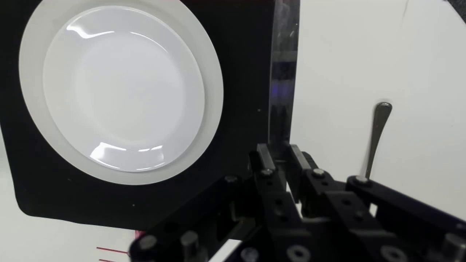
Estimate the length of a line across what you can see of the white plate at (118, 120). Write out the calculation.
Physical span ≈ 23.4 cm
Edges: (22, 92), (222, 92)
Apparent span = 222 − 22 = 200 px
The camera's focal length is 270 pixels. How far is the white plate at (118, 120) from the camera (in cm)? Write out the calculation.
Distance = focal length × physical span ÷ apparent span = 270 × 23.4 ÷ 200 = 31.6 cm
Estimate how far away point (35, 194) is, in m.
0.384
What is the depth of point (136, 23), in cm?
28.2
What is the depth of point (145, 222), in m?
0.389
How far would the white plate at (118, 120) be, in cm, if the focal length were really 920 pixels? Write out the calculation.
Distance = focal length × physical span ÷ apparent span = 920 × 23.4 ÷ 200 = 107.6 cm
